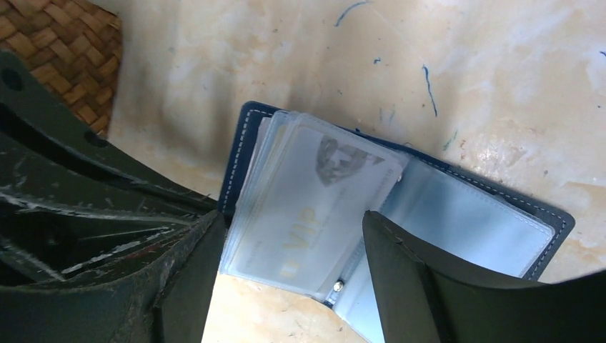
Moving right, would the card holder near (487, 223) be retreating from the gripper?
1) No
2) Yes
2
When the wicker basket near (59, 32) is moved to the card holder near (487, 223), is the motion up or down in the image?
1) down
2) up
1
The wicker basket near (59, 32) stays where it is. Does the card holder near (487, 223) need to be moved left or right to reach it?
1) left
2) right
1
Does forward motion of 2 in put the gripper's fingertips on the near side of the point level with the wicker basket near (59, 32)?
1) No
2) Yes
2
